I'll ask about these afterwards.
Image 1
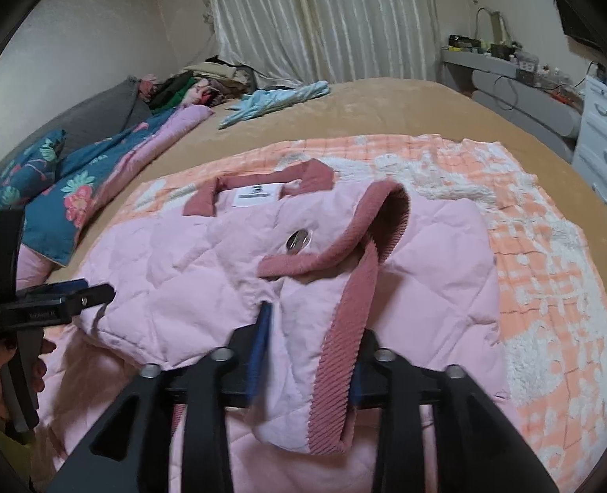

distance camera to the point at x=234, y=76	169.0 cm.
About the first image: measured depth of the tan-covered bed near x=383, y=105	66.5 cm.
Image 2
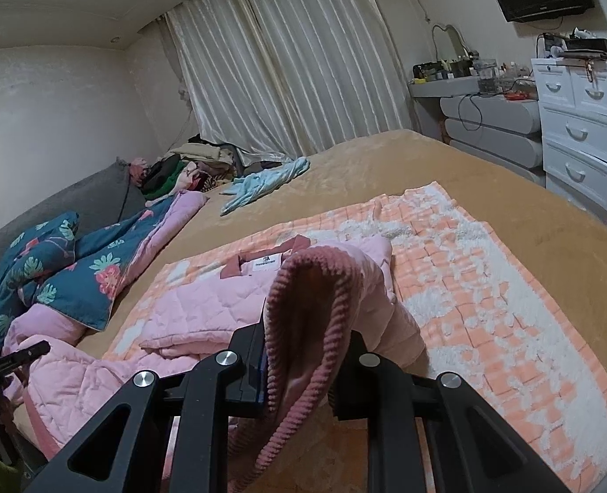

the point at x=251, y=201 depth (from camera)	125.5 cm.
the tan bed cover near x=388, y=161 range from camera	104.4 cm.
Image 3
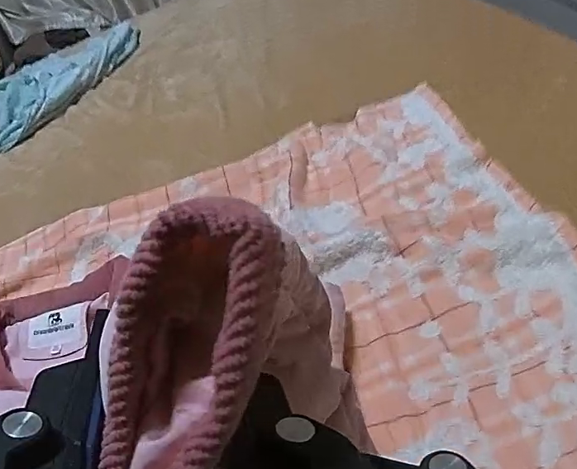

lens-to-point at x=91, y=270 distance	57.2 cm.
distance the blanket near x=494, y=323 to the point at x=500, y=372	4.5 cm.
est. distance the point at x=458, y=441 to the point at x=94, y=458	30.3 cm.
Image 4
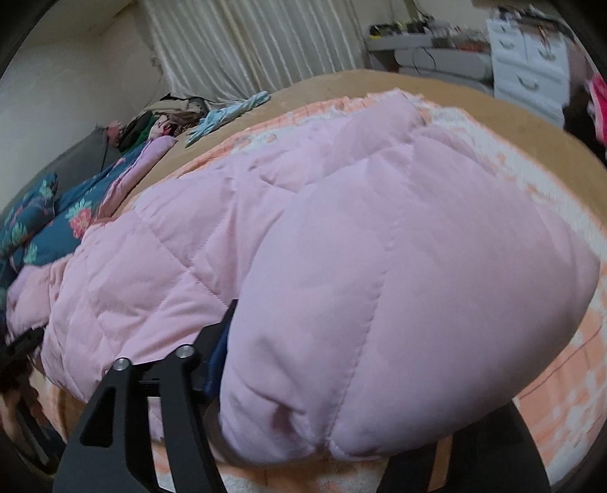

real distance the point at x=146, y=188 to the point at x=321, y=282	95.8 cm.
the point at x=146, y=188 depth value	74.9 cm.
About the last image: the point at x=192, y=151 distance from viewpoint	81.4 cm.
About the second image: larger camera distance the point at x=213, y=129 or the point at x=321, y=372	The point at x=213, y=129.
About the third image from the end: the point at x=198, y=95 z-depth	242.1 cm.
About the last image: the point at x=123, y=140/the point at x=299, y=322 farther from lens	The point at x=123, y=140.
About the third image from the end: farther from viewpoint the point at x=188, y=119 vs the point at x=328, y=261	The point at x=188, y=119.
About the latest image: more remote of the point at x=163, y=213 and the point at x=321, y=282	The point at x=163, y=213.
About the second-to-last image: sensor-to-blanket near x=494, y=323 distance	37.3 cm.
